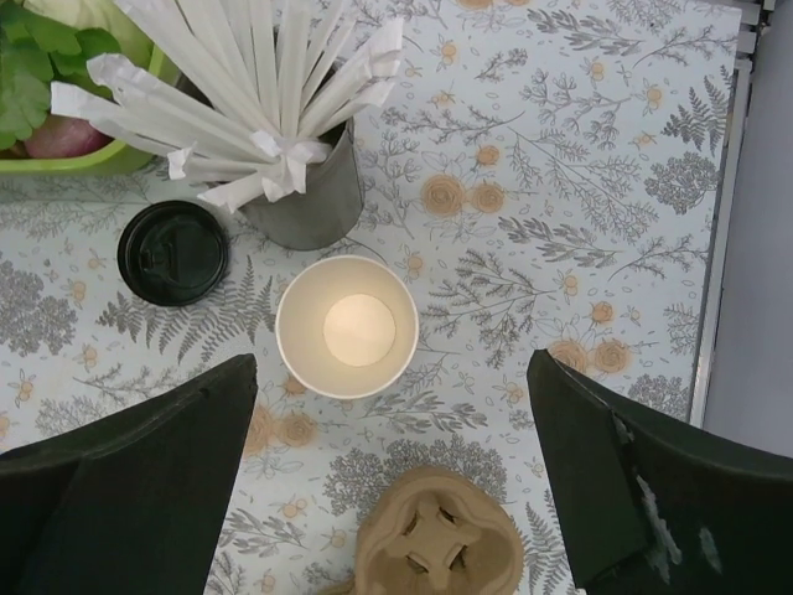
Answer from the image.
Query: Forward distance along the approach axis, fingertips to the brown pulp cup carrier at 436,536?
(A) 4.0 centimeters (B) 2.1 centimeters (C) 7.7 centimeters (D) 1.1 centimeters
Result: B
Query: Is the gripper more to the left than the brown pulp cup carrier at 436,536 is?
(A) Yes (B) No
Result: A
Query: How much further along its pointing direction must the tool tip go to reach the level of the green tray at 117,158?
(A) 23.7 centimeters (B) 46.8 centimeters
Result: A
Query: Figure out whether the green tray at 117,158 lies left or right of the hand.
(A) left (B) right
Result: A
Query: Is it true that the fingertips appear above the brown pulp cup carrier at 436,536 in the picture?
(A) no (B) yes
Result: B
